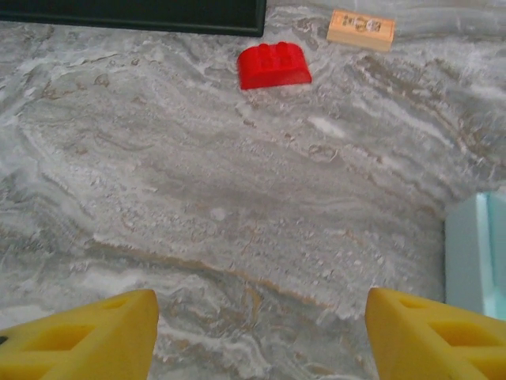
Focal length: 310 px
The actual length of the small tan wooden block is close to 61 millimetres.
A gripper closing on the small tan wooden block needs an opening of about 31 millimetres.
